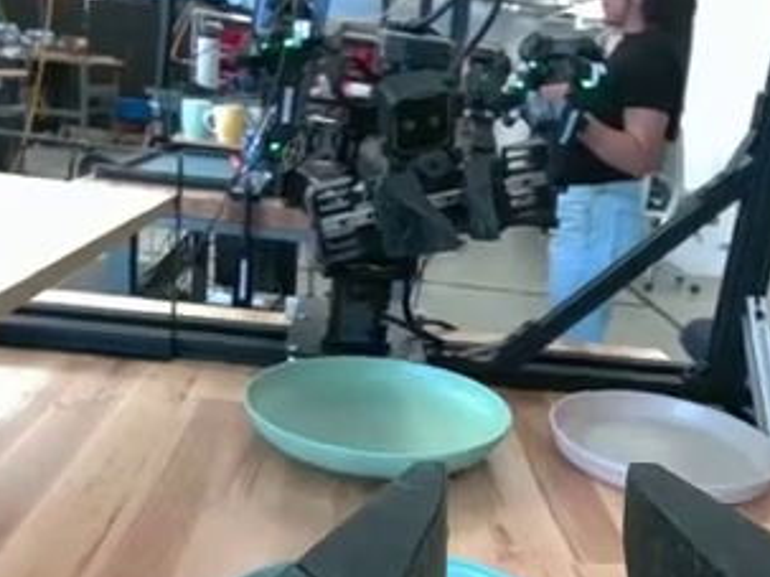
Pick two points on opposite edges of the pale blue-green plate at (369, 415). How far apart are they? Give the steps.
Real size ≈ 19.4 cm
Edge pixels: (250, 416), (509, 416)
Size in the image = 509 - 250 = 259 px
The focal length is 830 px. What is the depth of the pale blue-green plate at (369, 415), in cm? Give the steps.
Depth = focal length * real size / size in the image = 830 * 19.4 / 259 = 62.2 cm
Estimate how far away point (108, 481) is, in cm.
51.3
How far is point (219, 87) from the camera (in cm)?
260.4
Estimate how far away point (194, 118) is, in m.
2.523
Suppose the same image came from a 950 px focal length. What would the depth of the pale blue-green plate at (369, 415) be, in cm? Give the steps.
Depth = focal length * real size / size in the image = 950 * 19.4 / 259 = 71.2 cm
